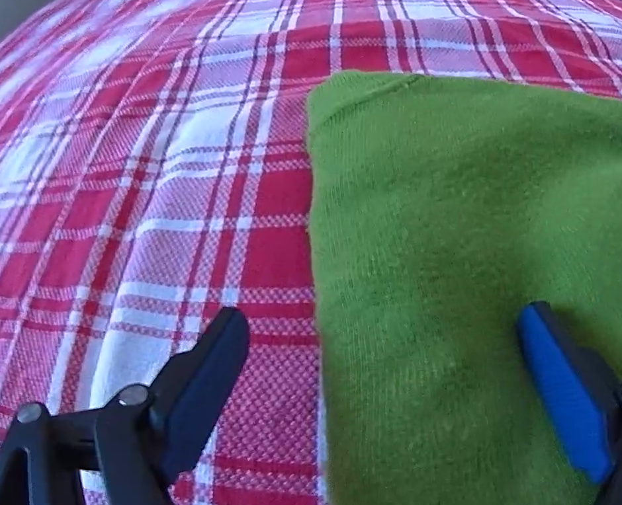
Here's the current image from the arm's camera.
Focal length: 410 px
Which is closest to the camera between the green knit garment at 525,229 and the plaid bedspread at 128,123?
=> green knit garment
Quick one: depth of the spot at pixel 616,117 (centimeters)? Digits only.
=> 14.8
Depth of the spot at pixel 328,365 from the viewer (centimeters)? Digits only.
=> 11.3
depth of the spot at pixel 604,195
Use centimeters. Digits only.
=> 12.1
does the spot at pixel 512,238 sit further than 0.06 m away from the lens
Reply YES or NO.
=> YES
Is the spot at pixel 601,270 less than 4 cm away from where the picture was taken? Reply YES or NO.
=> NO
